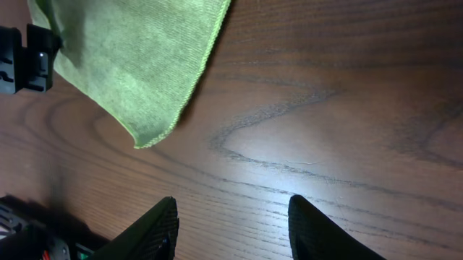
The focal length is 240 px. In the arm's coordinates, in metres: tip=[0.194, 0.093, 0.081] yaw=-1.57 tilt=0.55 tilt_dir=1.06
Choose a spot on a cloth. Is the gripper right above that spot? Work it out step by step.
Cloth: at (134, 53)
Where the gripper would land: (289, 156)
Offset right in the picture ≈ -0.156 m
Offset up in the picture ≈ 0.084 m
Picture right, in the arm's axes = (cos(yaw), sin(yaw)) = (cos(-1.57), sin(-1.57)) = (0.001, -1.000)
Picture up, in the arm's axes = (-sin(yaw), cos(yaw)) = (1.000, 0.001)
Move = offset right × picture right + offset up × picture up = -0.156 × (0.001, -1.000) + 0.084 × (1.000, 0.001) = (0.084, 0.156) m
New position = tip + move = (0.194, 0.093) + (0.084, 0.156) = (0.278, 0.249) m
Distance to move = √(0.084² + 0.156²) = 0.177 m
Lined up (within 0.02 m)? 0.177 ≥ 0.02, so no
